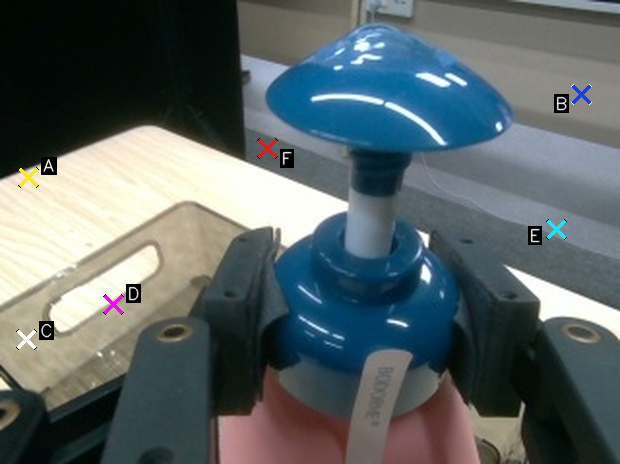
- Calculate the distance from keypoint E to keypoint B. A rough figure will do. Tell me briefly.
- Looks like 51 centimetres.
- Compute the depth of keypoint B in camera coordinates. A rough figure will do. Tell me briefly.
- Close to 127 centimetres.
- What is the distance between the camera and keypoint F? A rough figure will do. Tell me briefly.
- Maybe 200 centimetres.
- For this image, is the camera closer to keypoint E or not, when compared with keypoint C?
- No
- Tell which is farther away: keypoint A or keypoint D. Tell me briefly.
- Looks like keypoint A.
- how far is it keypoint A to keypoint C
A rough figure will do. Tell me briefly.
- Straight line: 31 centimetres.
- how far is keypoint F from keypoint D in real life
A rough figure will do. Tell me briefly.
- 176 centimetres or so.
